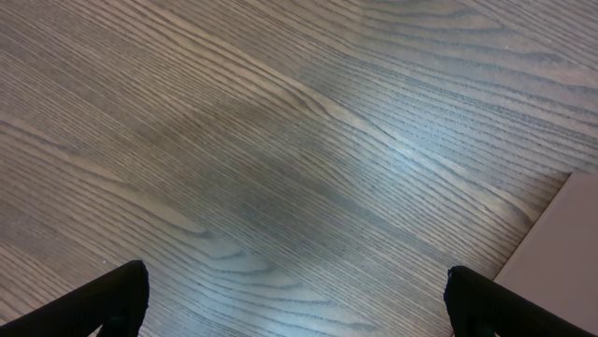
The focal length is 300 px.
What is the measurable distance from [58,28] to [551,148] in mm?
462

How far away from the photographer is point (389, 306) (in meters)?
0.279

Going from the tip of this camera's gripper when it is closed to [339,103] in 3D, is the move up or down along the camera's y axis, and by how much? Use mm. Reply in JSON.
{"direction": "up", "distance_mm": 92}

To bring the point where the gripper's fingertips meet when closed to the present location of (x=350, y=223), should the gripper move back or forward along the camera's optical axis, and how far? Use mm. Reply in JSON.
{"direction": "forward", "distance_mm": 181}

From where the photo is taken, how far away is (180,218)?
29.0 cm

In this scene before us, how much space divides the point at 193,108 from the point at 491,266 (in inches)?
12.02

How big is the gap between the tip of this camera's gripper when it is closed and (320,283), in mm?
202

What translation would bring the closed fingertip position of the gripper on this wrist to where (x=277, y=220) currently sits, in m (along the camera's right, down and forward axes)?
(-0.021, 0.013, 0.187)

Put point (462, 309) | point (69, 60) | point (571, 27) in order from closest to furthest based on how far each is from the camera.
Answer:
point (462, 309) < point (571, 27) < point (69, 60)

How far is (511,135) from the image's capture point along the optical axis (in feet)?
0.848

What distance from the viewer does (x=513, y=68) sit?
255 mm

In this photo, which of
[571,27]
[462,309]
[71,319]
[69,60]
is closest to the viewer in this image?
[71,319]

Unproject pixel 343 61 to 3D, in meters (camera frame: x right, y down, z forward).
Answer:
(0.038, -0.095, 0.266)

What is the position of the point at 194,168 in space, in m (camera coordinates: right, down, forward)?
(-0.099, -0.002, 0.285)

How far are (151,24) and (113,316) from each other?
0.912 feet

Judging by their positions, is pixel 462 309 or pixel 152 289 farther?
pixel 152 289

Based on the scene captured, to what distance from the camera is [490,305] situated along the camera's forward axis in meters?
0.073

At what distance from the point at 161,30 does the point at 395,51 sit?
0.700 ft

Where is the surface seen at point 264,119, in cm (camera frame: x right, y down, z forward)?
(-3.2, -4.6, 27.6)

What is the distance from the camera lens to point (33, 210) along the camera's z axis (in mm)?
303

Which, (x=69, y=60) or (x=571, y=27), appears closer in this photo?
(x=571, y=27)

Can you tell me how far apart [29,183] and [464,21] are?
0.437m

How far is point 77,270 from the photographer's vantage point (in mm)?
304

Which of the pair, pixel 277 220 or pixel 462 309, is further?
pixel 277 220

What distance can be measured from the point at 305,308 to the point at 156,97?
0.795 feet

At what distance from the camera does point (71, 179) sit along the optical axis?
29.7 centimetres

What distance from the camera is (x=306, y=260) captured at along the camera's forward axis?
0.283m
